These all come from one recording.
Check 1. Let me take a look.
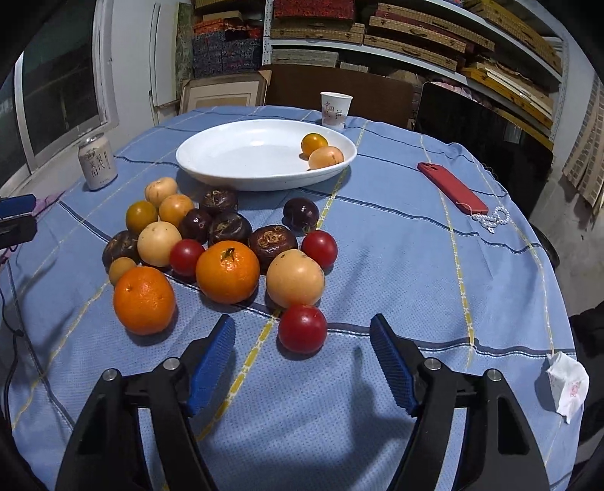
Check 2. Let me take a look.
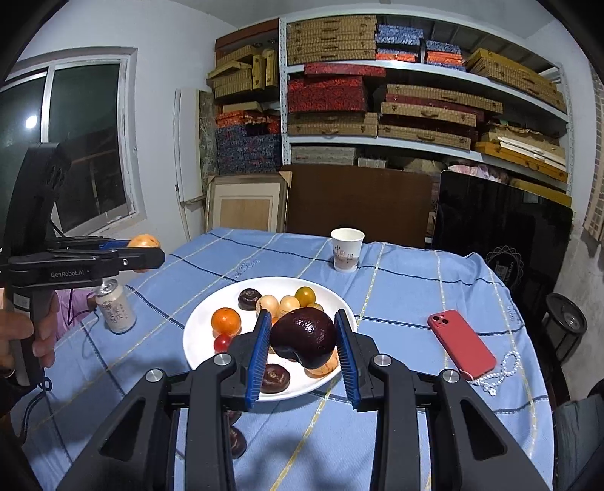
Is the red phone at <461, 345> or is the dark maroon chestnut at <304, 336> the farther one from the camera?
The red phone
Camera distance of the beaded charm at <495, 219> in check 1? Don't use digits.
Eleven inches
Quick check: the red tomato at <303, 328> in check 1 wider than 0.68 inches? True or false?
True
